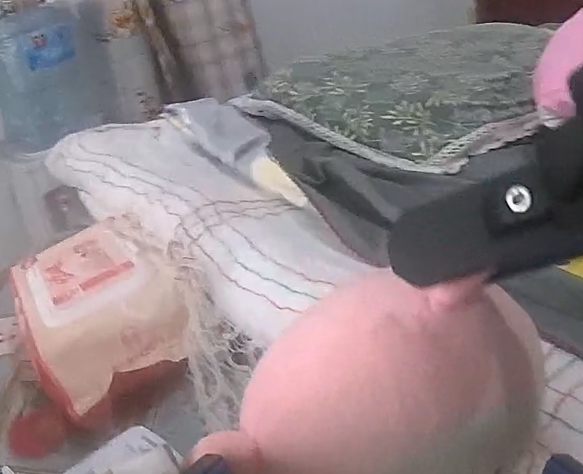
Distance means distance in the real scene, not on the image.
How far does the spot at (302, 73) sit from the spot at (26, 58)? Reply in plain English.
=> About 1070 mm.
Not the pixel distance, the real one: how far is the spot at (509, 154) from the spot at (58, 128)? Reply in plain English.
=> approx 1323 mm
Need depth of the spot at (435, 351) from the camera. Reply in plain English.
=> Looks like 145 mm.
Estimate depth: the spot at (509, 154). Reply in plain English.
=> Close to 499 mm.
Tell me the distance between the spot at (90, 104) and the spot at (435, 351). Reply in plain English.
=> Around 1596 mm, point to point.
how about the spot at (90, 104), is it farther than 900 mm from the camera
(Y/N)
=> Y
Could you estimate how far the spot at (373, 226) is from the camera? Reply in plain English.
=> Estimated at 366 mm.
